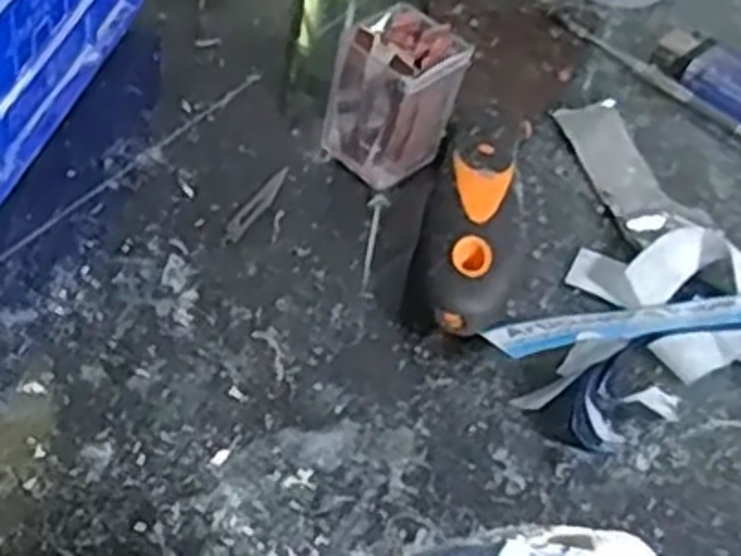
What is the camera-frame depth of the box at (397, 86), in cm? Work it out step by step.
Edges: (420, 10), (359, 179)
Physical size across the view: about 6.4 cm
Apparent size = sqrt((420 - 359)^2 + (179 - 10)^2) = 180 px
Focal length: about 1070 px
Depth = focal length * physical size / apparent size = 1070 * 6.4 / 180 = 38.0 cm
